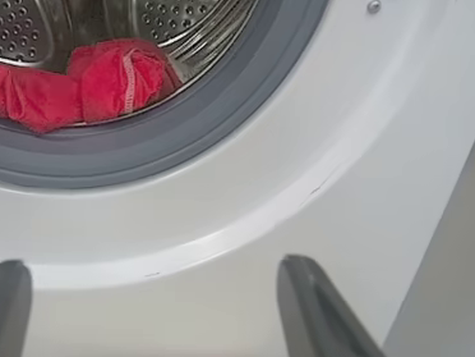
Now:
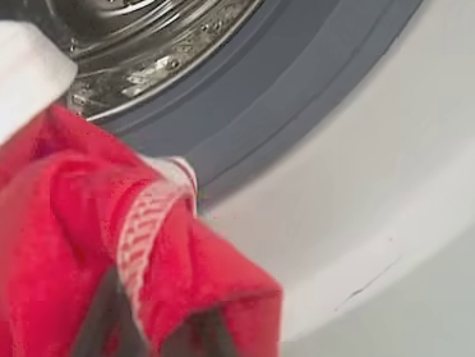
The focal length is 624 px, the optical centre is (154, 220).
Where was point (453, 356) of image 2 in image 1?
[392, 241]
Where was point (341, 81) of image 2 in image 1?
[280, 64]
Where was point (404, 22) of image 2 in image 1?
[310, 28]
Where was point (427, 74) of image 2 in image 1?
[331, 56]
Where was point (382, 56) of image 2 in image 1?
[302, 48]
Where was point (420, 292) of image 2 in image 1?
[354, 191]
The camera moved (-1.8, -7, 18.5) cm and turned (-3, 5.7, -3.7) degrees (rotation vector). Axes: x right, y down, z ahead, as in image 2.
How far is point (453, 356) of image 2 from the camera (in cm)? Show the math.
Match in image 1: (392, 241)
Lens distortion: small
With the camera's turn undone = (392, 241) rotated by (3, -5.7, 3.7) degrees = (322, 221)
Disparity in y = 221 - 356 = -135 px
Pixels from centre = 221 - 220 = 1 px
Depth = (focal length * move down - pixels from centre * move ahead) / disparity = (624 * (-7) - 1 * 18.5) / (-135) = (-4368 - 18.5) / (-135) = -4386.5 / (-135) = 32.5 cm
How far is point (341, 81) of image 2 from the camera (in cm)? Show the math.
Match in image 1: (280, 64)
Lens distortion: small
With the camera's turn undone = (280, 64) rotated by (3, -5.7, 3.7) degrees = (229, 38)
Disparity in x = 229 - 341 = -112 px
Pixels from centre = 229 - 154 = 75 px
Depth = (focal length * move right - pixels from centre * move ahead) / disparity = (624 * (-1.8) - 75 * 18.5) / (-112) = (-1123.2 - 1387.5) / (-112) = -2510.7 / (-112) = 22.4 cm
